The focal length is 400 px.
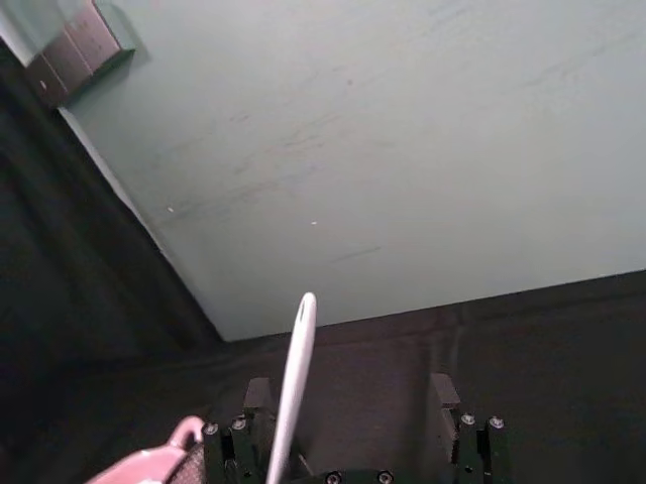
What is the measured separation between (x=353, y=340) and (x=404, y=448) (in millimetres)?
147

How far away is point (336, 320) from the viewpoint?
0.906 meters

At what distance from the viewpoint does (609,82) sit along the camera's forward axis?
0.540 m

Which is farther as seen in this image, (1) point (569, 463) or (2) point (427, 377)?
(2) point (427, 377)

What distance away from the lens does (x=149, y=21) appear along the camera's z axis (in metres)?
0.709

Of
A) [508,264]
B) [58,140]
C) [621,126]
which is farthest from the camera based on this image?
[58,140]

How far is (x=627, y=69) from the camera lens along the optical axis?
52.8 cm

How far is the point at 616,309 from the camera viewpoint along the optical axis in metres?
0.322

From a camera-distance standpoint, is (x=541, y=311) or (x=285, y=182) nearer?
(x=541, y=311)

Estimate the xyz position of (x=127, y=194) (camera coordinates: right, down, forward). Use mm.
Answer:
(-460, -115, 935)

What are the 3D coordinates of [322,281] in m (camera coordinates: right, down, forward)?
(0.000, 0.086, 0.867)

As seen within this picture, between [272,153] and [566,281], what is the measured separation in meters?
0.581

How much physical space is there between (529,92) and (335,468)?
55.9 centimetres

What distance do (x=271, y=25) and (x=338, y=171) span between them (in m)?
0.267

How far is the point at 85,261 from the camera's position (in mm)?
893

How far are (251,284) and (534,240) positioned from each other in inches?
23.69

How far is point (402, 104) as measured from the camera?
0.640 meters

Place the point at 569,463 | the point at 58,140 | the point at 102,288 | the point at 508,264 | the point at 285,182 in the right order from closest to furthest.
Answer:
the point at 569,463 → the point at 508,264 → the point at 285,182 → the point at 58,140 → the point at 102,288

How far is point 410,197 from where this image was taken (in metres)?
0.711

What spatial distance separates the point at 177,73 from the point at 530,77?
603 mm

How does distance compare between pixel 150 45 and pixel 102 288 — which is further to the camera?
pixel 102 288

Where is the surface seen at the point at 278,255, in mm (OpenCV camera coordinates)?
(-97, 29, 872)

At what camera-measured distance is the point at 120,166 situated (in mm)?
902
